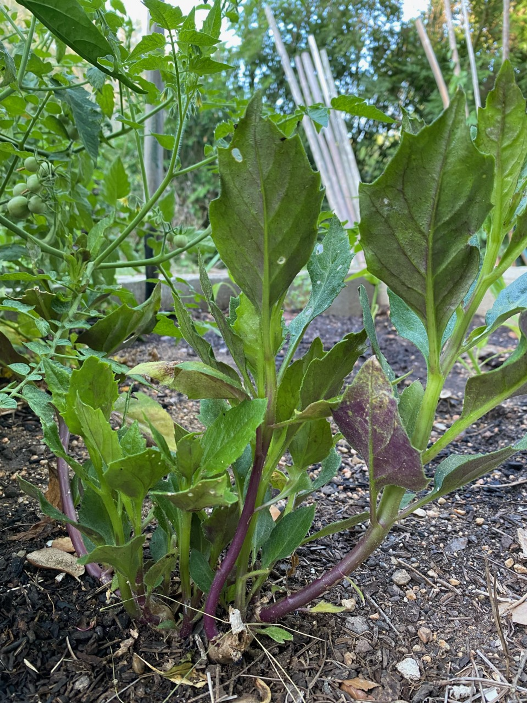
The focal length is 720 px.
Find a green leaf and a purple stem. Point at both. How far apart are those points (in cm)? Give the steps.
Green leaf: at (428, 217), depth ≈ 34.7 cm
Purple stem: at (235, 543), depth ≈ 40.6 cm
Difference in the image plane ≈ 19.8 cm
Depth difference = 40.6 - 34.7 = 5.9 cm
Distance = √(difference in the image plane² + depth difference²) = √(19.8² + 5.9²) = 20.7 cm
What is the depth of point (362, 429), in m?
0.37
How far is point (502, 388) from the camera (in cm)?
37.9
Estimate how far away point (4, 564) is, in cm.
48.3
